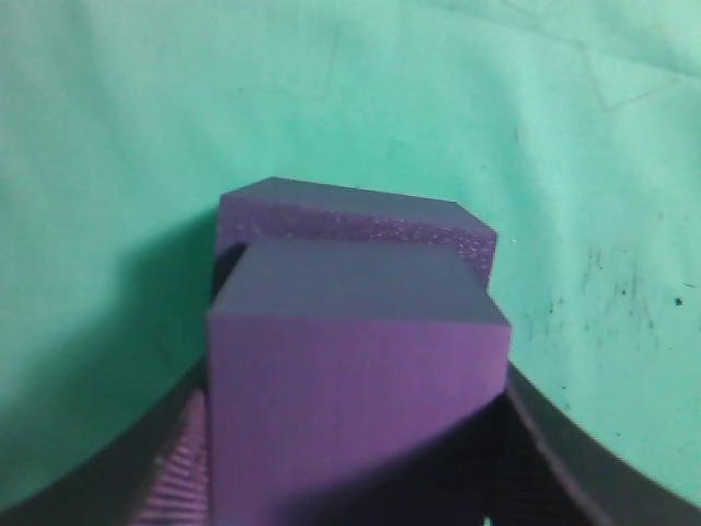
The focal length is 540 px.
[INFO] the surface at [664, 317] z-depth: 23.6 centimeters
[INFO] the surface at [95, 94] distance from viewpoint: 22.9 centimeters
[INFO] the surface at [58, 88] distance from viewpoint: 23.0 centimeters
